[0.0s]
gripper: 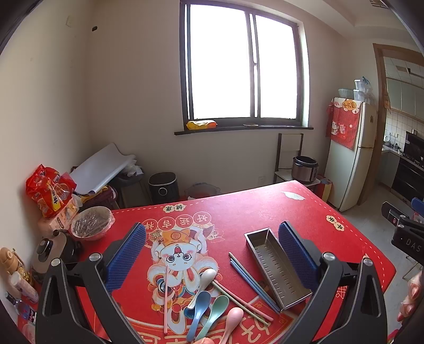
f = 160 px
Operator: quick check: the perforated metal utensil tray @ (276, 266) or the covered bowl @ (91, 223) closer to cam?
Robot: perforated metal utensil tray
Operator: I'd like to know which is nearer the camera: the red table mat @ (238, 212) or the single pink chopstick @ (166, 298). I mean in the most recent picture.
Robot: single pink chopstick
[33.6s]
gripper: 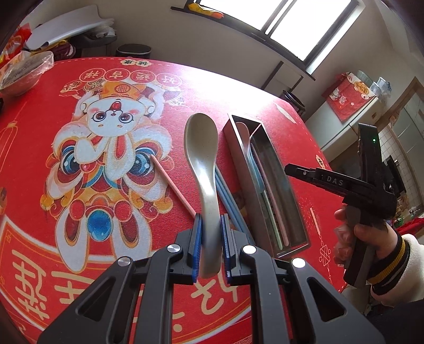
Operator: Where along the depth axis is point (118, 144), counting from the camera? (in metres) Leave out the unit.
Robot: 0.221
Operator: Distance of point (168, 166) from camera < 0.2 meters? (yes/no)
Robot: no
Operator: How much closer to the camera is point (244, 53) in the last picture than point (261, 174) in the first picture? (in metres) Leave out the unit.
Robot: 0.664
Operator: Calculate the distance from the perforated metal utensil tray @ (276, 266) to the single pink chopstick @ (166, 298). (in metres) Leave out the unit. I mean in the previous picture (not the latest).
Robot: 0.327
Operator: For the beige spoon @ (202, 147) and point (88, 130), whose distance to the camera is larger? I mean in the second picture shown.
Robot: point (88, 130)
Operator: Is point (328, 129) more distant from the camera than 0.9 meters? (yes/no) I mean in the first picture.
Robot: yes
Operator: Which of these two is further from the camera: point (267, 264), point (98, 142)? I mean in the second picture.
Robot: point (98, 142)
